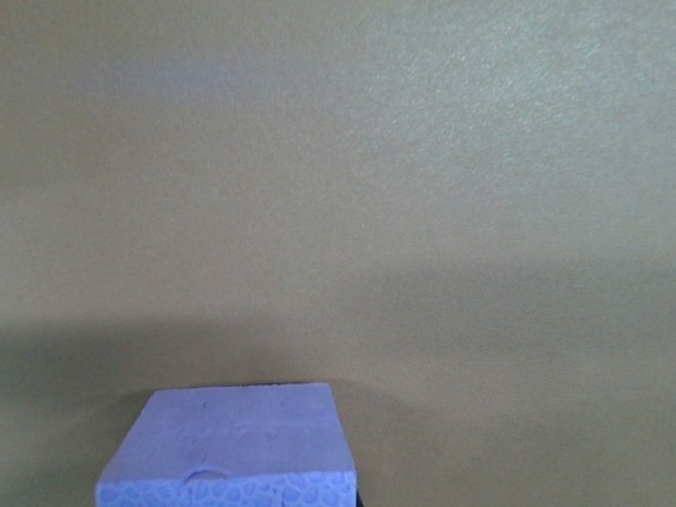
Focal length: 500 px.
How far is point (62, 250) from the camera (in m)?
0.176
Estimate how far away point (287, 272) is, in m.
0.178
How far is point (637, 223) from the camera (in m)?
0.167
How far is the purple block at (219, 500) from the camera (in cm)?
11.0
